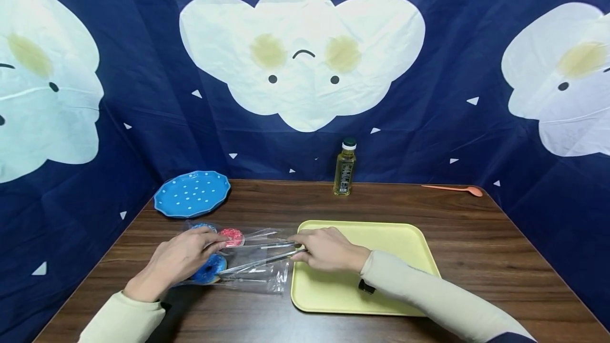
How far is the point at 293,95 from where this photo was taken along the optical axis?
51.2 cm

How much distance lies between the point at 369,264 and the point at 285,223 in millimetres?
257

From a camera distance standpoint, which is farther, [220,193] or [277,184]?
[277,184]

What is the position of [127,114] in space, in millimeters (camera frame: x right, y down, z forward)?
(-459, -154, 554)

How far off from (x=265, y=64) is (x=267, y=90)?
0.191 ft

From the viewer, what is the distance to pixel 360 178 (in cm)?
73.6

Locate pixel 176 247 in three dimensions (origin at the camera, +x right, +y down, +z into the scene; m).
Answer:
(-0.222, 0.139, 0.365)

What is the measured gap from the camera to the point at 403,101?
0.517m

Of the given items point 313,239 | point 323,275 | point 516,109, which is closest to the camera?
point 313,239

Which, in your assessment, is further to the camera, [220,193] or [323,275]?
[220,193]

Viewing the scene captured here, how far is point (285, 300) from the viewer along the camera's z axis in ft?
1.435

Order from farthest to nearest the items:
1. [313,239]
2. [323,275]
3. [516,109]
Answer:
[516,109] → [323,275] → [313,239]

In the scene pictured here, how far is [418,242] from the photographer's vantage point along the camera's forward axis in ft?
1.747

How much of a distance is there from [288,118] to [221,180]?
1.044 ft

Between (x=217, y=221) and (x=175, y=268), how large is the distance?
235 millimetres

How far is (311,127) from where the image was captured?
0.562m

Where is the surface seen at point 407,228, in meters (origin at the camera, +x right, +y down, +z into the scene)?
(0.239, 0.162, 0.563)

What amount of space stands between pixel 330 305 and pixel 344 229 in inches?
7.21

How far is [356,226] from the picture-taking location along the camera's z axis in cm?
56.4

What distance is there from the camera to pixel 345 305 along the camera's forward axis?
42.5 centimetres

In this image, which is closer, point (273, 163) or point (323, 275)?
point (323, 275)

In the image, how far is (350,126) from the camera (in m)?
0.574

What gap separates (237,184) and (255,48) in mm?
438
